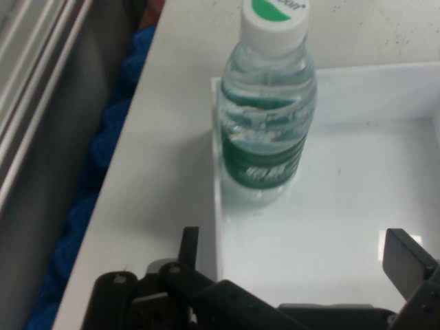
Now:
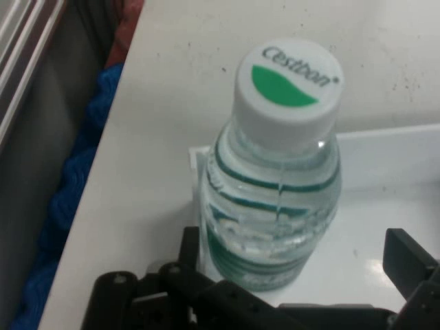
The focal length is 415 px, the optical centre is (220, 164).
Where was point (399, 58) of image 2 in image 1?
[393, 18]
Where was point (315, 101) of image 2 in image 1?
[289, 18]
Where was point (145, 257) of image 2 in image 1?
[173, 170]
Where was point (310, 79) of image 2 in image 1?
[287, 5]
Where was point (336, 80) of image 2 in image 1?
[303, 6]
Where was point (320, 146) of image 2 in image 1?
[296, 54]
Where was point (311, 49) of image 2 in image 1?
out of view
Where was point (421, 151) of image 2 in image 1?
[396, 88]
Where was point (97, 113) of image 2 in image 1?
[131, 70]
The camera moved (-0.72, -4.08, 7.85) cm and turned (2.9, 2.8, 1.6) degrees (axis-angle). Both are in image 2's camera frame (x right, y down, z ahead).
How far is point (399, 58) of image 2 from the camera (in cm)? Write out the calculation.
Match in image 1: (393, 18)
Lens distortion: small
Without the rotation = (393, 18) rotated by (-2.9, -2.8, -1.6) degrees = (363, 39)
Shift in x = 363 − 399 = -36 px
Pixels from centre = 363 − 220 = 143 px
Depth = (focal length × move right − pixels from centre × move ahead) ÷ shift = (415 × (-0.72) − 143 × 7.85) ÷ (-36) = (-298.8 − 1122.55) ÷ (-36) = -1421.35 ÷ (-36) = 39.5 cm
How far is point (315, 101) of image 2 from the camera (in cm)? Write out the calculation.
Match in image 1: (289, 18)
Lens distortion: small
Without the rotation = (289, 18) rotated by (-2.9, -2.8, -1.6) degrees = (264, 41)
Shift in y = 41 − 101 = -60 px
Pixels from centre = 41 − 164 = -123 px
Depth = (focal length × move down − pixels from centre × move ahead) ÷ shift = (415 × (-4.08) − (-123) × 7.85) ÷ (-60) = (-1693.2 − (-965.55)) ÷ (-60) = -727.65 ÷ (-60) = 12.1 cm
